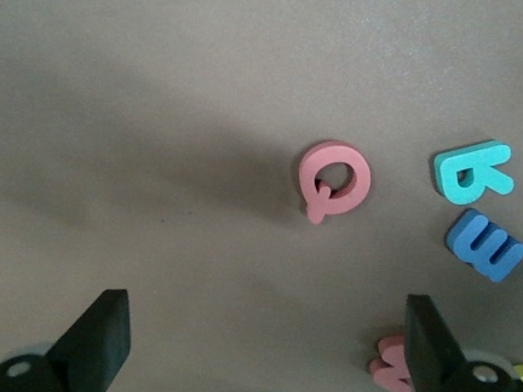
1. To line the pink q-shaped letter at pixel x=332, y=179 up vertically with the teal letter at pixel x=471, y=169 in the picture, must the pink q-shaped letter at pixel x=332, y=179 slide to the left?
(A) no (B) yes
(A) no
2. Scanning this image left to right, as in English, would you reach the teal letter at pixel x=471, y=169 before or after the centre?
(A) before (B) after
(B) after
